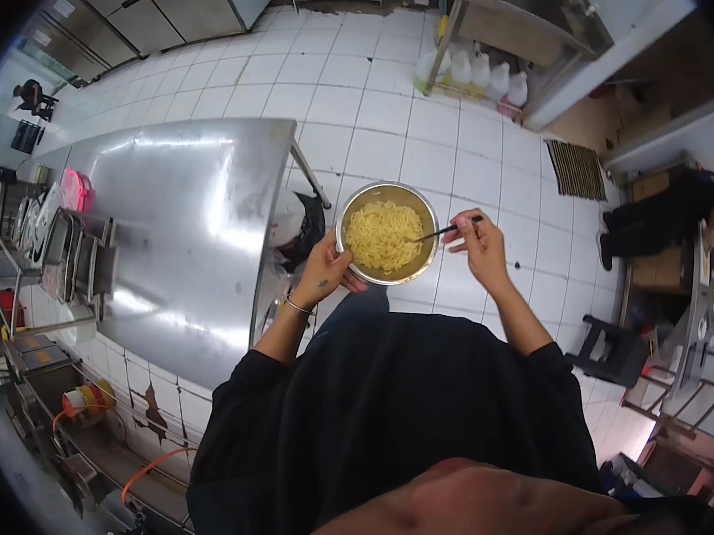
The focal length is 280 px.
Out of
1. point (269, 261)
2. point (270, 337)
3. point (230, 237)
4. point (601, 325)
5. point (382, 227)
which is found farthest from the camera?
point (601, 325)

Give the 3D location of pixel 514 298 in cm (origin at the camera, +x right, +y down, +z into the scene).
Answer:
(23.4, 4.6, 35.8)

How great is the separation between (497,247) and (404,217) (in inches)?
7.00

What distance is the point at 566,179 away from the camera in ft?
4.399

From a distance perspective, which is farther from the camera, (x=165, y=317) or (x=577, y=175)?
(x=577, y=175)

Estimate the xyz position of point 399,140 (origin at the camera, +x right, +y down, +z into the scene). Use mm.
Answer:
(231, -716, 1413)

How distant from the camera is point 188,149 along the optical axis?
22.92 inches

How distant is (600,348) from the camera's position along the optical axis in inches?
47.05

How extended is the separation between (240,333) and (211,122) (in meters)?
0.556

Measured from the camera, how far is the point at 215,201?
0.579 metres

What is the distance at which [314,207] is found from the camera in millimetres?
1225

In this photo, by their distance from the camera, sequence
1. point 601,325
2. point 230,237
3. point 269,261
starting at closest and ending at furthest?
point 230,237, point 269,261, point 601,325

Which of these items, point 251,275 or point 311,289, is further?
point 251,275

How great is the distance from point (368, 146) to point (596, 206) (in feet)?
5.216

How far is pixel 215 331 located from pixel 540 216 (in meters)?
1.697

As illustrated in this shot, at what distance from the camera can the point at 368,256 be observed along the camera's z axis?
49.1 centimetres

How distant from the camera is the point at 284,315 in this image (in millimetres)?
393

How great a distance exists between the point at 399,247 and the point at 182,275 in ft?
1.720

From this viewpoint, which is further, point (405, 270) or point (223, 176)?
point (223, 176)

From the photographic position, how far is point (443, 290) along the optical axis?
4.614ft

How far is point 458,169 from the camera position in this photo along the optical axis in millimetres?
1389

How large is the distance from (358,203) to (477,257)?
23.7 cm

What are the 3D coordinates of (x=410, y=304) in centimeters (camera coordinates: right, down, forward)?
(26.0, 18.0, 130.6)
